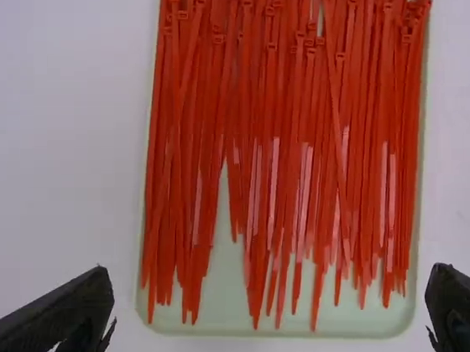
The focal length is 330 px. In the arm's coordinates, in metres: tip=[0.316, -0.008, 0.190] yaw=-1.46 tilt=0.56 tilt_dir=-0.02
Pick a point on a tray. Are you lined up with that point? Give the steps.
Tray: at (223, 316)
Spot straight below the gripper: (251, 223)
Offset right in the image ≈ -0.027 m
Offset up in the image ≈ -0.086 m
Image right, in the arm's axes = (cos(yaw), sin(yaw)) = (cos(-1.46), sin(-1.46)) = (0.111, -0.994)
Image up, in the arm's axes = (-sin(yaw), cos(yaw)) = (0.994, 0.111)
Move = offset right × image right + offset up × image up = -0.027 × (0.111, -0.994) + (-0.086) × (0.994, 0.111) = (-0.088, 0.017) m
New position = tip + move = (0.316, -0.008) + (-0.088, 0.017) = (0.228, 0.009) m
Distance to move = √((-0.088)² + 0.017²) = 0.090 m
Lined up (within 0.02 m)? 0.090 ≥ 0.02, so no
